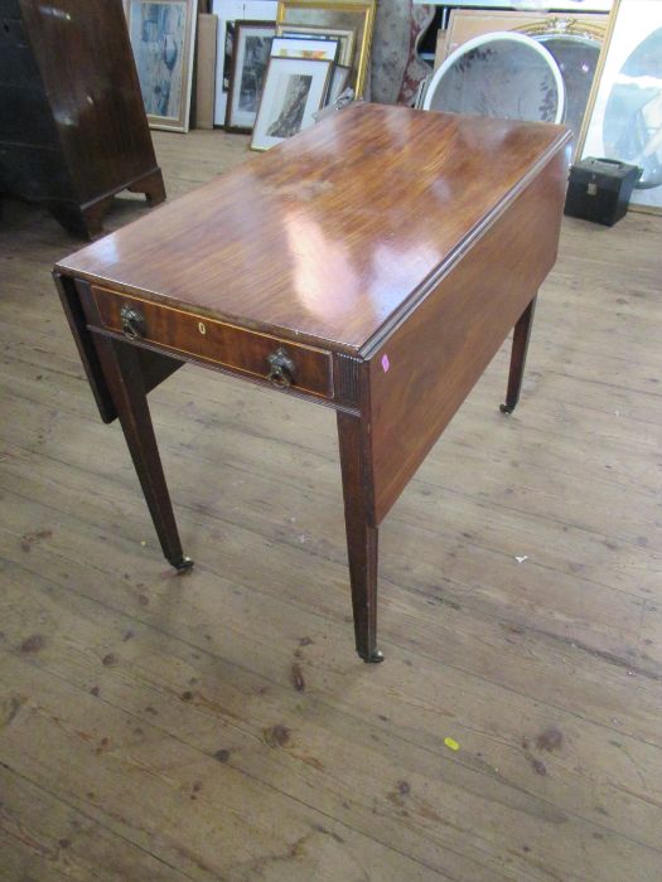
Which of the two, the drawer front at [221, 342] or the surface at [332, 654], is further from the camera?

the surface at [332, 654]

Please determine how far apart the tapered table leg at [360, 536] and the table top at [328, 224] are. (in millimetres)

around 554 millimetres

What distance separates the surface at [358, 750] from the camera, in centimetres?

around 176.0 centimetres

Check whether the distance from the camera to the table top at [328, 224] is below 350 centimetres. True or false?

true

